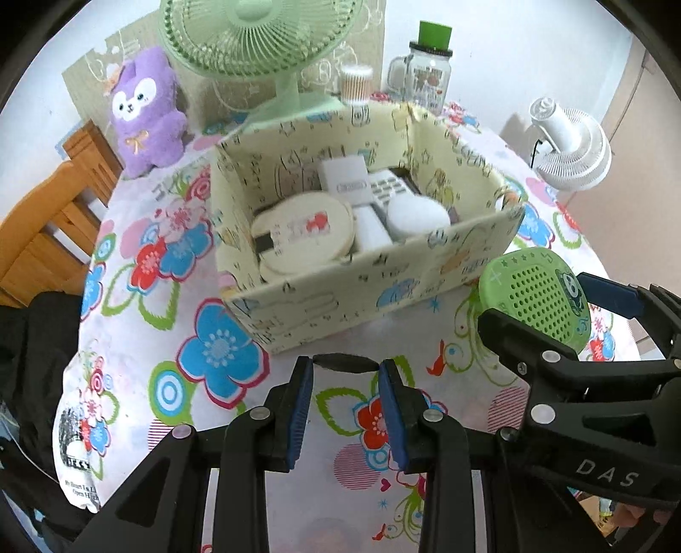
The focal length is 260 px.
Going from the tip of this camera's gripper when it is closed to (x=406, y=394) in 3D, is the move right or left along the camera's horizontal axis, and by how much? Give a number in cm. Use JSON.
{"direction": "right", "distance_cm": 2.3}

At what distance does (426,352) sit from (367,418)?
6.9cm

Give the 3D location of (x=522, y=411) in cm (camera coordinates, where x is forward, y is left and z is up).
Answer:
(17.2, -15.6, -9.9)

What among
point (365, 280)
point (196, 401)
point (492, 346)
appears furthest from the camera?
point (196, 401)

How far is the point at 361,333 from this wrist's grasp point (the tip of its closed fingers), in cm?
7.6

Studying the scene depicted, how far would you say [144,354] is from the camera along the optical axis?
0.629ft

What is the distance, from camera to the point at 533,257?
0.412ft

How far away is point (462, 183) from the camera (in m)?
0.185

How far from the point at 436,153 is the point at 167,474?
27.0cm

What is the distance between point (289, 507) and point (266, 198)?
26.8cm

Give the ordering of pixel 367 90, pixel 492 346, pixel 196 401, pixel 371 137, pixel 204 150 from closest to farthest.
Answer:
1. pixel 492 346
2. pixel 196 401
3. pixel 371 137
4. pixel 204 150
5. pixel 367 90

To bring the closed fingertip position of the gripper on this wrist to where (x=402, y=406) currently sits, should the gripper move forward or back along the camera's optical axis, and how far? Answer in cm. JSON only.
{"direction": "back", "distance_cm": 5.0}

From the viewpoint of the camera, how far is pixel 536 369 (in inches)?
2.66

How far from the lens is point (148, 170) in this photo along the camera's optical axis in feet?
1.028

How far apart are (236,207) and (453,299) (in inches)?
7.50

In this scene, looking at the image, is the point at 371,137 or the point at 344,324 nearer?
the point at 344,324

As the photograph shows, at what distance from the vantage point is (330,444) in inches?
6.62

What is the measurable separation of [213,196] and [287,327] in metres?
0.095

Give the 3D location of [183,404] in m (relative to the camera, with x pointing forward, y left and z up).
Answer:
(0.176, 0.134, -0.090)

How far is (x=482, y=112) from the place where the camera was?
20.06 inches

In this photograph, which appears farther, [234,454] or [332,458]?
[332,458]

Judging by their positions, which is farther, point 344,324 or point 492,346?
point 344,324

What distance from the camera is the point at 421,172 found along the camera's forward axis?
0.759 ft

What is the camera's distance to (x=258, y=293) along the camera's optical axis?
11.0 centimetres

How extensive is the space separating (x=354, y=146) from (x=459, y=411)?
24.7cm

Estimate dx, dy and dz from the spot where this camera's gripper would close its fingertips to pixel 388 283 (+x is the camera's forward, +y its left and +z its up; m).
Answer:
(0.014, -0.026, 0.043)

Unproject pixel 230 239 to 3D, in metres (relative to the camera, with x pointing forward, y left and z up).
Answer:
(0.132, 0.062, 0.032)
